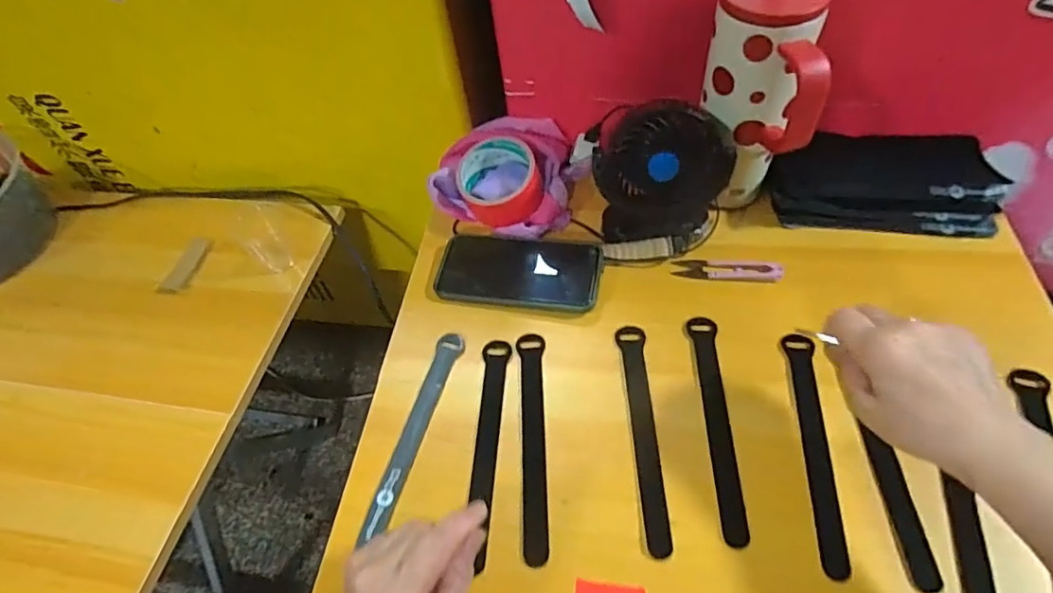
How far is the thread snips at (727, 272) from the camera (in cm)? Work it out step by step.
Opposite edges: (672, 265), (783, 270)
True span ~ 10.9 cm
Span in pixels = sqrt((783 - 672)**2 + (270 - 265)**2) = 111 px
Focal length ~ 560 px
Distance from the camera = focal length * true span / span in pixels = 560 * 10.9 / 111 = 55.0 cm
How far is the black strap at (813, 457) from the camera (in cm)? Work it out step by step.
Opposite edges: (796, 333), (841, 581)
True span ~ 19.8 cm
Span in pixels = sqrt((841 - 796)**2 + (581 - 333)**2) = 252 px
Distance from the camera = focal length * true span / span in pixels = 560 * 19.8 / 252 = 44.0 cm
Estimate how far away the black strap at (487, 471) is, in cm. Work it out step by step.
Opposite edges: (498, 340), (475, 572)
True span ~ 19.7 cm
Span in pixels = sqrt((498 - 475)**2 + (572 - 340)**2) = 233 px
Distance from the camera = focal length * true span / span in pixels = 560 * 19.7 / 233 = 47.3 cm
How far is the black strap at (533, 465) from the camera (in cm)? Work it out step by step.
Opposite edges: (529, 333), (535, 568)
True span ~ 19.7 cm
Span in pixels = sqrt((535 - 529)**2 + (568 - 333)**2) = 235 px
Distance from the camera = focal length * true span / span in pixels = 560 * 19.7 / 235 = 46.9 cm
